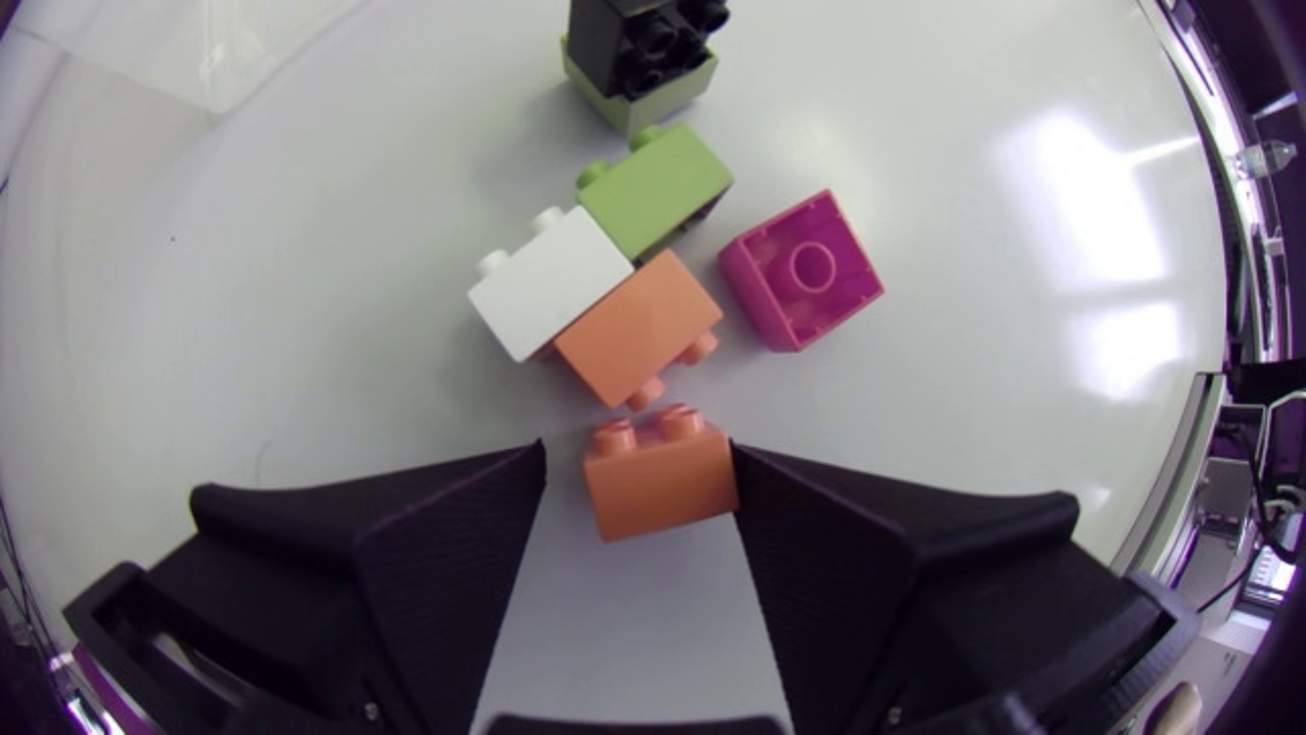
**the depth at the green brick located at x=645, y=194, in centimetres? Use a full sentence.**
The z-distance from the camera to the green brick located at x=645, y=194 is 10 centimetres.

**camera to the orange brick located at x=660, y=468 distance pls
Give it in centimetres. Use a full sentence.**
Seen from the camera, the orange brick located at x=660, y=468 lies at a depth of 10 centimetres.

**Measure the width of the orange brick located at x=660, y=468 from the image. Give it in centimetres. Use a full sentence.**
The orange brick located at x=660, y=468 has a width of 3 centimetres.

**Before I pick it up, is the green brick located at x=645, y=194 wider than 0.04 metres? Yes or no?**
no

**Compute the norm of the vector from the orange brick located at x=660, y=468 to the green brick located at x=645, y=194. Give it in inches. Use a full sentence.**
Going straight from the orange brick located at x=660, y=468 to the green brick located at x=645, y=194 covers 2 inches.

